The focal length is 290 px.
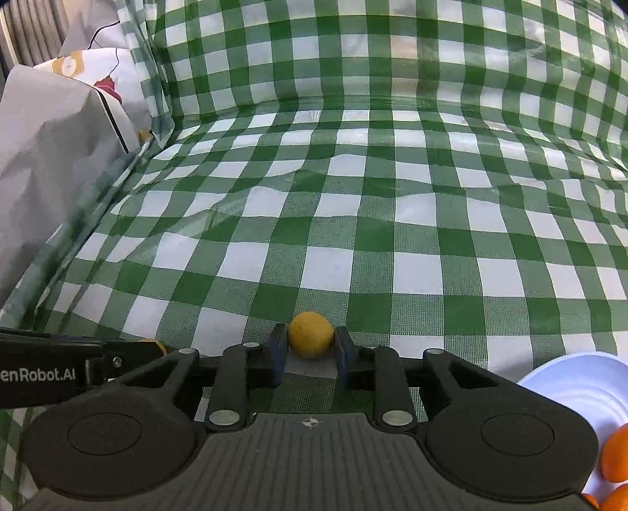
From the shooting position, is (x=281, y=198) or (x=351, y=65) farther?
(x=351, y=65)

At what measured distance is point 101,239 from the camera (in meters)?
0.241

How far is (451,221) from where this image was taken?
0.205m

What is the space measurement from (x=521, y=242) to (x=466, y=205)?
5.6cm

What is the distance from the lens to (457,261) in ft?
0.604

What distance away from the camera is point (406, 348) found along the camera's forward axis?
0.159 meters

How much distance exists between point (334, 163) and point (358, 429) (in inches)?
9.79

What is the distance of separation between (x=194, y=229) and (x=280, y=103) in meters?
0.230

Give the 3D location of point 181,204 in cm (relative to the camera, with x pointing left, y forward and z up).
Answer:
(12.4, 25.7, 5.6)

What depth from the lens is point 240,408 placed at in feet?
0.200

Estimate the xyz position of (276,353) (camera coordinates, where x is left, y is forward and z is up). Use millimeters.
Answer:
(13, 104, -33)

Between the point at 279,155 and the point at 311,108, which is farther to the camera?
the point at 311,108

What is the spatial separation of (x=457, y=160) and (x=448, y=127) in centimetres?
6.5

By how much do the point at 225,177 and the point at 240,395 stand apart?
0.250m

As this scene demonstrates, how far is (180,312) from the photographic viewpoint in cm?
18.6

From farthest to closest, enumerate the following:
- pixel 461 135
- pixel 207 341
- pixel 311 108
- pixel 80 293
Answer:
pixel 311 108
pixel 461 135
pixel 80 293
pixel 207 341

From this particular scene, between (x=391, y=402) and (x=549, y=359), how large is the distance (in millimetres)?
147

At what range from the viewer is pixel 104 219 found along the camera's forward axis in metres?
0.262

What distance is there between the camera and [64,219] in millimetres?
235

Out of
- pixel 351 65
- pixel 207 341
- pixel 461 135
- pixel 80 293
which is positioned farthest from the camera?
pixel 351 65

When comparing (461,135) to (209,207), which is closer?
(209,207)

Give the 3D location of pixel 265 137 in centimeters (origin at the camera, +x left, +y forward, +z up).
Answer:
(5.3, 31.9, 14.7)

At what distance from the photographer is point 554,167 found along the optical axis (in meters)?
0.229
